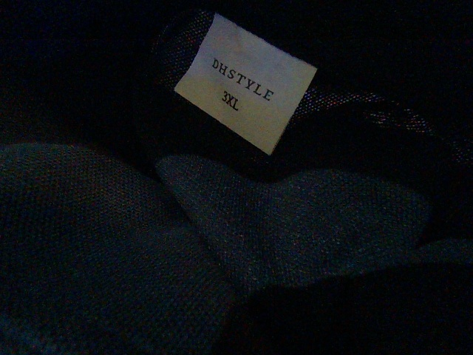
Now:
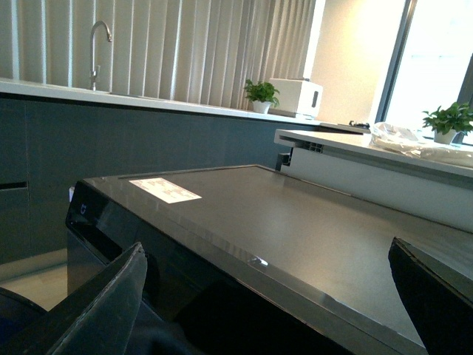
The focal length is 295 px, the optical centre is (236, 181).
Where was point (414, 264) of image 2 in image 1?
on the gripper
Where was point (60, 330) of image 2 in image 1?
on the gripper
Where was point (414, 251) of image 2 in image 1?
on the gripper
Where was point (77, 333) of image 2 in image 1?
on the gripper
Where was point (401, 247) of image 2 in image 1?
on the gripper
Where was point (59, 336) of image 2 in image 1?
on the gripper
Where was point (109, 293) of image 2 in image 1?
on the gripper
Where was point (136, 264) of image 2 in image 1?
on the gripper
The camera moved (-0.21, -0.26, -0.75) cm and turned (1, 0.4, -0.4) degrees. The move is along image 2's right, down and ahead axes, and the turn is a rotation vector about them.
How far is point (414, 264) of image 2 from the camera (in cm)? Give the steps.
Same point in image 1: it moves with the camera, so can't triangulate
Depth ≈ 8.6 cm
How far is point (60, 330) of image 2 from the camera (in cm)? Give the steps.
Same point in image 1: it moves with the camera, so can't triangulate
Depth ≈ 6.3 cm
